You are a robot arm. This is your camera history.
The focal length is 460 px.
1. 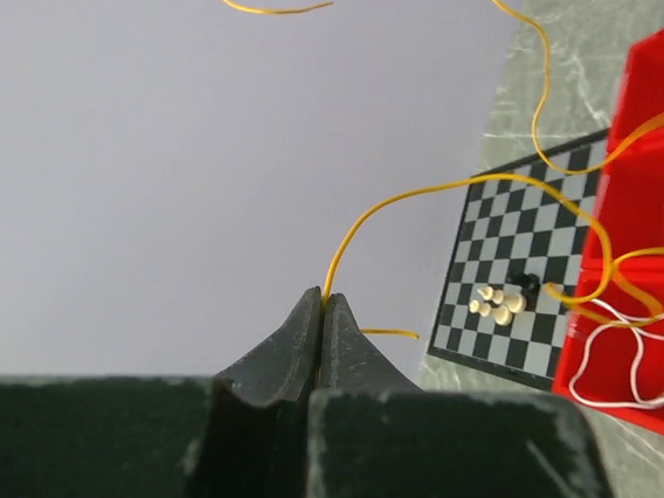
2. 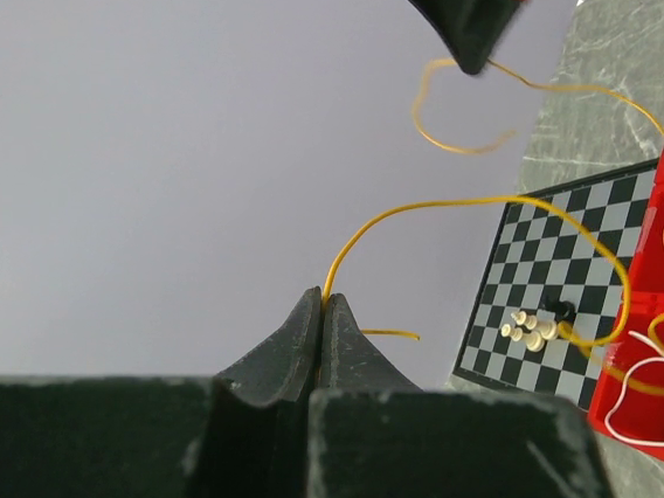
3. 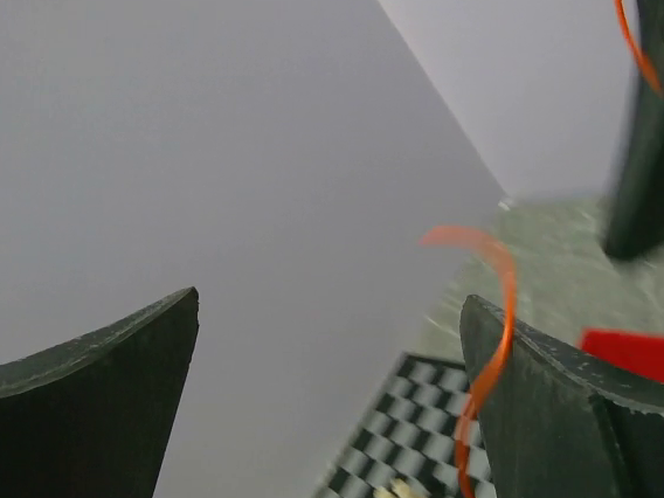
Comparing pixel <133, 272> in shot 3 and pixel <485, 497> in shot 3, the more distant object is pixel <133, 272> in shot 3.
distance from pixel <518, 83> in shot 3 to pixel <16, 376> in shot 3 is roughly 90 cm
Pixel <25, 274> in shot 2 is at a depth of 66 cm.
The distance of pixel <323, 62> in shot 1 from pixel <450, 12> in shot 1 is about 27 cm.
